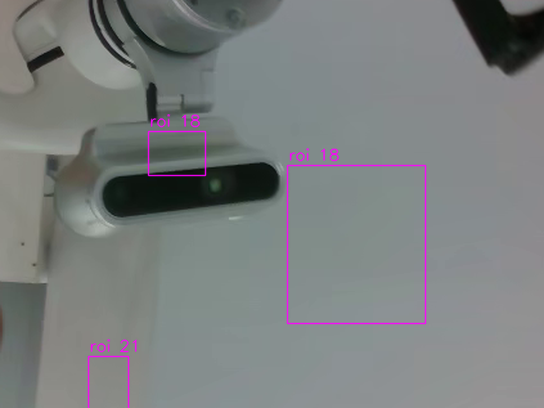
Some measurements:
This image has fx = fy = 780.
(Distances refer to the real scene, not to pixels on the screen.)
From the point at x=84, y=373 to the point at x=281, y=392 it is 94.0 cm.
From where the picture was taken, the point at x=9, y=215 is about 157.3 cm away.
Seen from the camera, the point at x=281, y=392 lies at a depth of 66.7 cm.
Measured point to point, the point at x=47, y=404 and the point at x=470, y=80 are 116.6 cm apart.
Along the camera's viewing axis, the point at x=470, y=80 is 70.8 cm out.
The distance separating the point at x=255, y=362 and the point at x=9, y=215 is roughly 104.6 cm.
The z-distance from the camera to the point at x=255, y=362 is 66.8 cm.
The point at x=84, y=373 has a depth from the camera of 151.5 cm.
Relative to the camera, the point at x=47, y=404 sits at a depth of 155.2 cm.
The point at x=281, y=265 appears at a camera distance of 67.7 cm.
